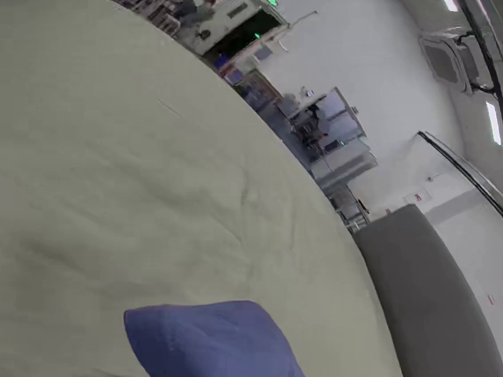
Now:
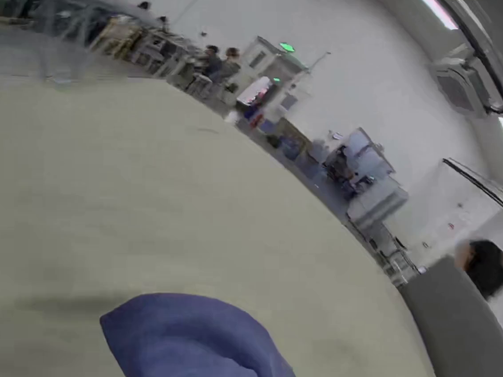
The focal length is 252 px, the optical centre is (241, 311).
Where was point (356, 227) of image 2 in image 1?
[321, 187]
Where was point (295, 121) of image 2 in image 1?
[267, 74]
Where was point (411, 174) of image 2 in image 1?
[383, 142]
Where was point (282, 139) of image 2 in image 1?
[249, 89]
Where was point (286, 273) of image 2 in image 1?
[128, 105]
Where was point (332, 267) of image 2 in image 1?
[240, 148]
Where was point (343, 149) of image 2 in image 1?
[315, 110]
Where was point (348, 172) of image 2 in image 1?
[318, 133]
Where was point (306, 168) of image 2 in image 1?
[271, 120]
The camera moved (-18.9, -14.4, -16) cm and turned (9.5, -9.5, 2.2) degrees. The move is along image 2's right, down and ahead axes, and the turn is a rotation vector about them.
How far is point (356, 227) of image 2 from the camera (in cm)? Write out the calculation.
In image 1: (321, 187)
Lens distortion: too large to triangulate
Depth by eye ≈ 641.0 cm
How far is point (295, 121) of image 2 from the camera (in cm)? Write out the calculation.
In image 1: (267, 74)
Lens distortion: too large to triangulate
Depth by eye ≈ 535.1 cm
